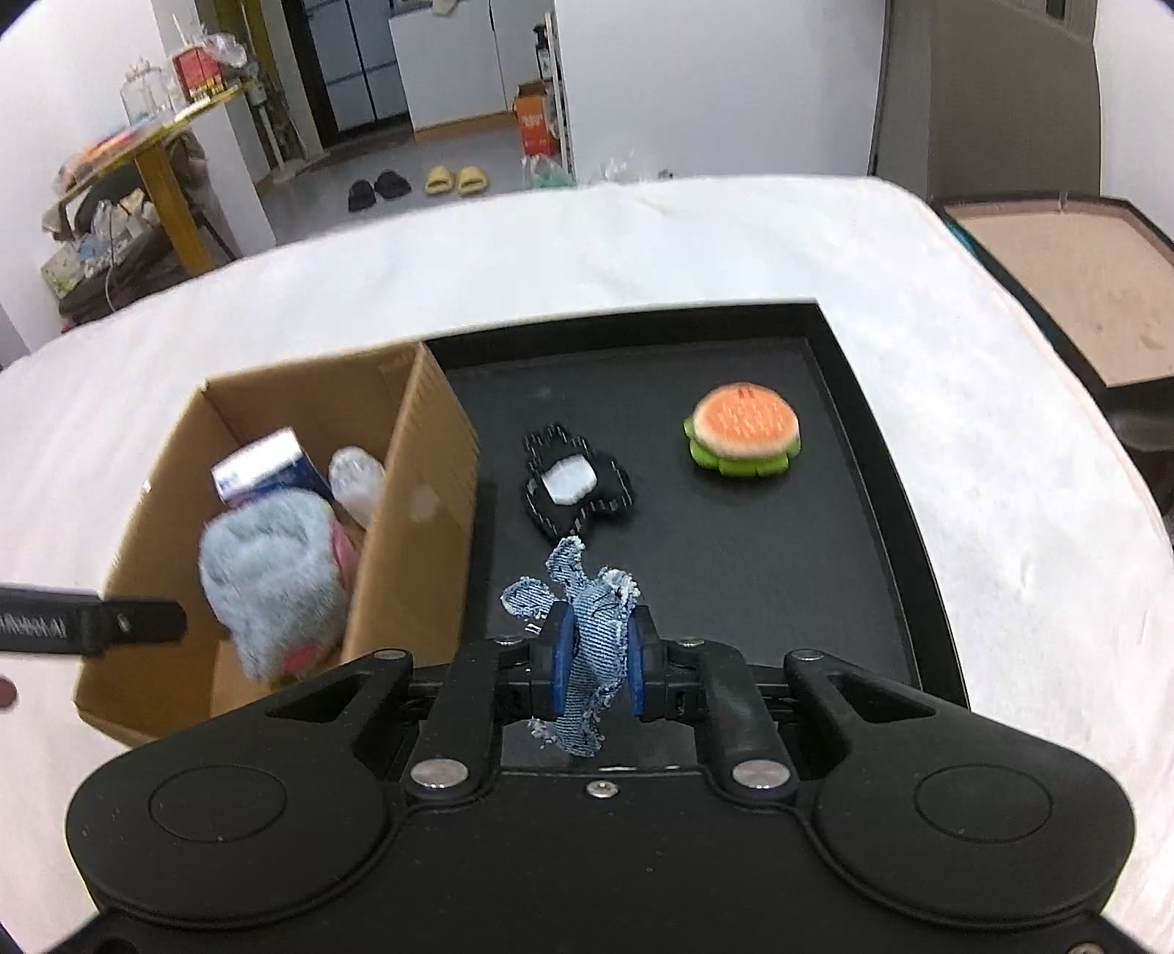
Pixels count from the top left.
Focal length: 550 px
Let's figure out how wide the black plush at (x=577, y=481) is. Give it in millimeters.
About 51 millimeters
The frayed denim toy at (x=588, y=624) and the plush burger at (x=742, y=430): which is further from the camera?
The plush burger
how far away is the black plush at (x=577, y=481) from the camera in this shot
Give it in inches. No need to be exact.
About 11 inches
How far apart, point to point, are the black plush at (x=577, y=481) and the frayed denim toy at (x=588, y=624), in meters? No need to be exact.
About 0.16 meters
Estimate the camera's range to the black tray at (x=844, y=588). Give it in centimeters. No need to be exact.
About 25 centimeters
